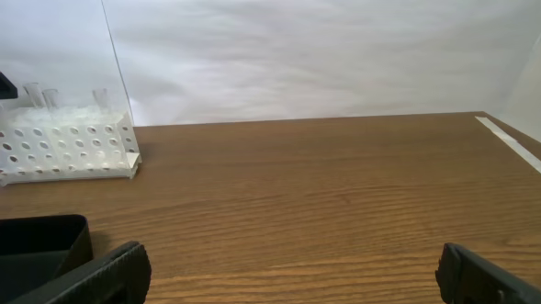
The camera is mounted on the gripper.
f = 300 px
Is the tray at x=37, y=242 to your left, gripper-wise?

Yep.

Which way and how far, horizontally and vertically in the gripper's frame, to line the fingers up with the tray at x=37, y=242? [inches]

left by 10.8, down by 5.8

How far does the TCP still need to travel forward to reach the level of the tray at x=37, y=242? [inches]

6.4

